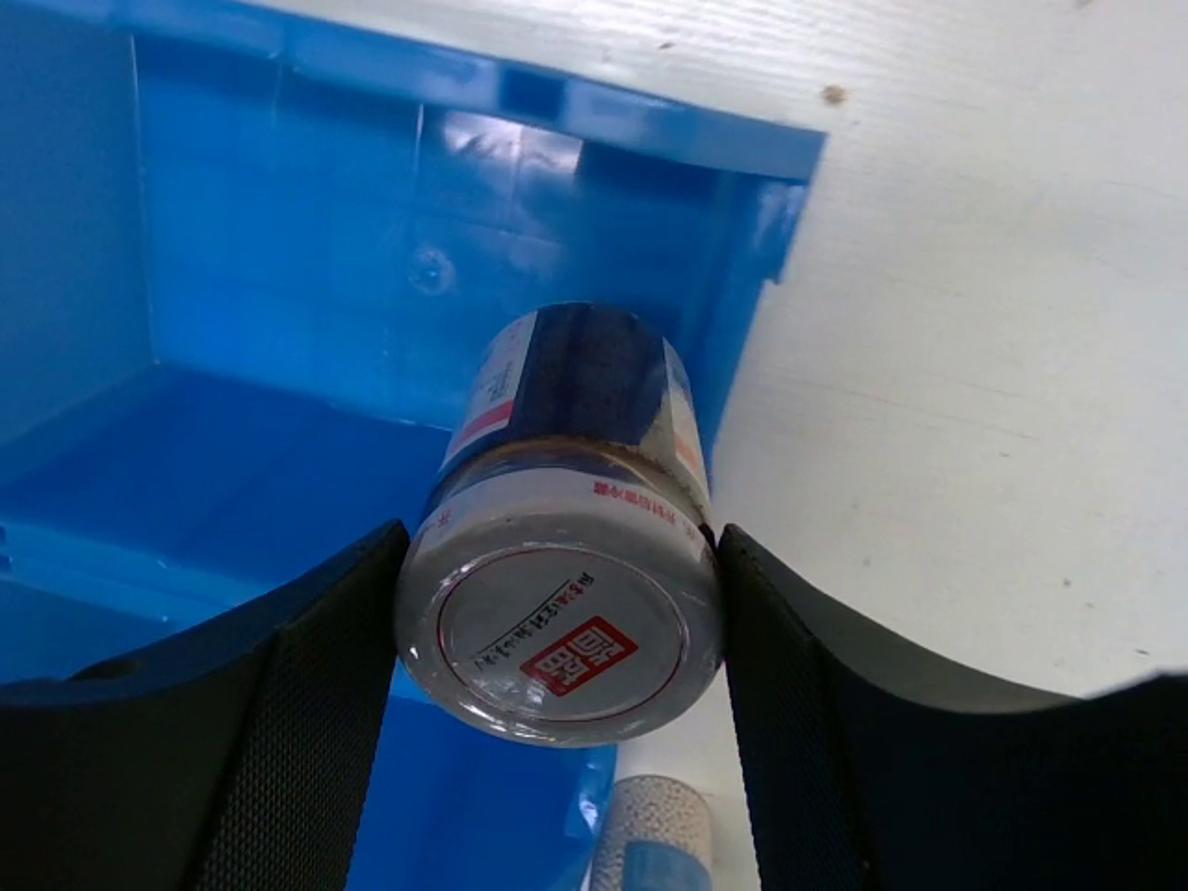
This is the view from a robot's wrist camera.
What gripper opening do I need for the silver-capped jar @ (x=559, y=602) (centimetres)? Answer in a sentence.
To fit around the silver-capped jar @ (x=559, y=602), the fingers should spread 5.2 centimetres.
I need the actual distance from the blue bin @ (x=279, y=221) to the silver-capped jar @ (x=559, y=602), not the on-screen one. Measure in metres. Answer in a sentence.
A string stretched from the blue bin @ (x=279, y=221) to the silver-capped jar @ (x=559, y=602) would measure 0.209 metres.
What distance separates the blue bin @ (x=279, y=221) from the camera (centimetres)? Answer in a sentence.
The depth of the blue bin @ (x=279, y=221) is 26.5 centimetres.
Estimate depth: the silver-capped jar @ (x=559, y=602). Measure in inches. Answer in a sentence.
The silver-capped jar @ (x=559, y=602) sits 4.9 inches from the camera.
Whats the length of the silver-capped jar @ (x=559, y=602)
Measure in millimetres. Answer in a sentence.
Measured end to end, the silver-capped jar @ (x=559, y=602) is approximately 103 millimetres.
